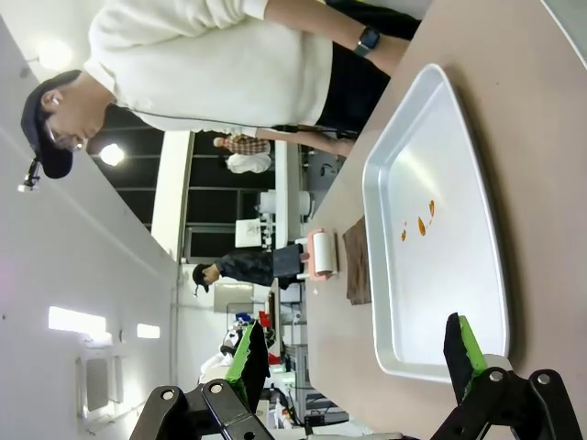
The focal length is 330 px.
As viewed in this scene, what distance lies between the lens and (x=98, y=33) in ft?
1.74

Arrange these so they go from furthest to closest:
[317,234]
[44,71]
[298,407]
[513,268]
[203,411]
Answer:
[44,71], [298,407], [317,234], [513,268], [203,411]

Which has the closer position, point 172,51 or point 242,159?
point 172,51

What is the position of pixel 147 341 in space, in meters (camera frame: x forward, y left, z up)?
(4.037, 1.885, -1.485)

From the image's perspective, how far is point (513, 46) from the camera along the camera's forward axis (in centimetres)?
21.7

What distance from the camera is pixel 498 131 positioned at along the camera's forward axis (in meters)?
0.26

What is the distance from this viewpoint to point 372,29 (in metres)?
0.55

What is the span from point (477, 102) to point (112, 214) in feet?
11.58

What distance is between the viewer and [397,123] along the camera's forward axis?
1.499 feet

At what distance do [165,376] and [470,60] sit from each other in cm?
539.3

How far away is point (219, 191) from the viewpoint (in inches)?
228.80

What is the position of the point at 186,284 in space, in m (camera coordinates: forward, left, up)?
(5.191, 1.643, -0.878)

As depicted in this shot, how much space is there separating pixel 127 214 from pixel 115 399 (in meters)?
2.07

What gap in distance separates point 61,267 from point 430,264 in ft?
8.71

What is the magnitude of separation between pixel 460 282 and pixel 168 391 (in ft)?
1.07

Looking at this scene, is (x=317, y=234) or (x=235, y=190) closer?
(x=317, y=234)

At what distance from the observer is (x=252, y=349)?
4.31 inches

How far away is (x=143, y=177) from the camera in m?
5.06

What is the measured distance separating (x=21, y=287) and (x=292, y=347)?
81.45 inches

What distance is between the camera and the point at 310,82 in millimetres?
675

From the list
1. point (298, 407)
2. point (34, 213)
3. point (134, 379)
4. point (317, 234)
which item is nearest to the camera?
point (317, 234)

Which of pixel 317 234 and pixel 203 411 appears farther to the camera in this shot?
pixel 317 234

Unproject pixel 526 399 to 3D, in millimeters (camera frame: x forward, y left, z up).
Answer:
(69, -68, -48)
